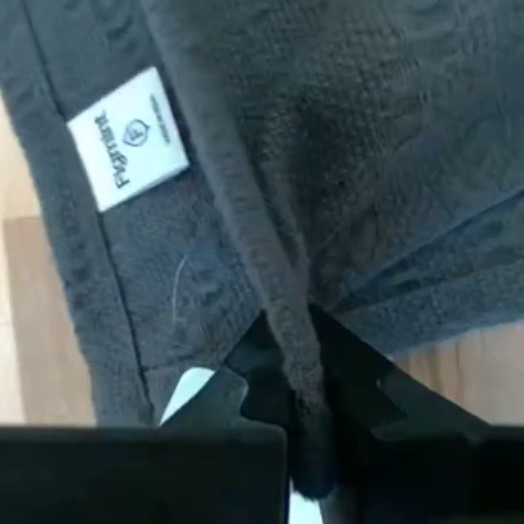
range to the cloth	11.0 centimetres
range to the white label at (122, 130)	13.0 centimetres
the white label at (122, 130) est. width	2.8 centimetres
